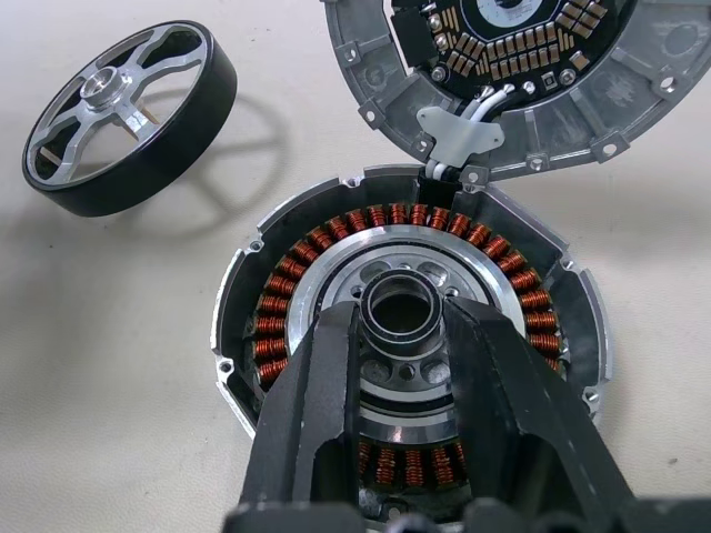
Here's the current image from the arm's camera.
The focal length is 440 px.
* **point (256,134) camera depth:** 187 millimetres
* **the spoked rotor seen at (129,116) camera depth:** 146 millimetres
* **the motor housing seen at (404,353) camera depth:** 101 millimetres
* **the lid seen at (507,67) camera depth:** 107 millimetres
* **point (37,189) camera depth:** 144 millimetres
* **point (264,322) camera depth:** 114 millimetres
* **the lid seen at (507,67) to the spoked rotor seen at (129,116) dist:** 119 millimetres
* **point (353,171) compared to point (489,208), nearer:** point (489,208)
